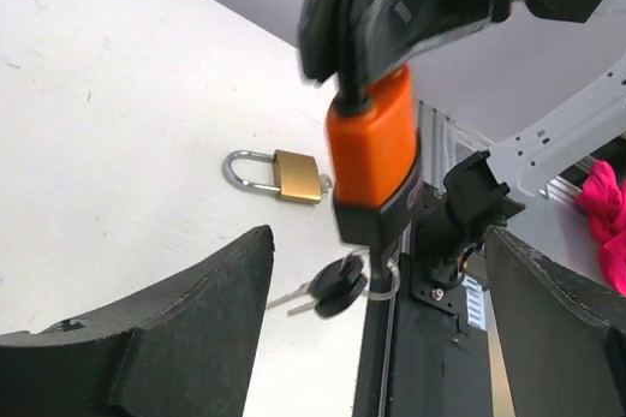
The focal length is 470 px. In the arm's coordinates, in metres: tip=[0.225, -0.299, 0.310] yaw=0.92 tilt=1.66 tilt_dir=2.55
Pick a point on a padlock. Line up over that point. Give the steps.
Padlock: pixel (299, 184)
Going straight down, the gripper lands at: (378, 237)
Offset right in the image ≈ 0.064 m, after correcting for the viewing angle (in raw pixels, the point is left of the landing spot)
Offset up in the image ≈ 0.291 m
Image right, in the arm's axes = (cos(yaw), sin(yaw)) = (cos(0.92), sin(0.92)) = (0.606, 0.796)
Image up, in the arm's axes = (-sin(yaw), cos(yaw)) = (-0.796, 0.606)
Move = offset right × image right + offset up × image up = 0.064 × (0.606, 0.796) + 0.291 × (-0.796, 0.606) = (-0.193, 0.227) m
New position = tip + move = (0.225, -0.299) + (-0.193, 0.227) = (0.032, -0.072) m
Distance to move = √((-0.193)² + 0.227²) = 0.298 m
Lined up before moving (within 0.02 m)? 0.298 ≥ 0.02, so no
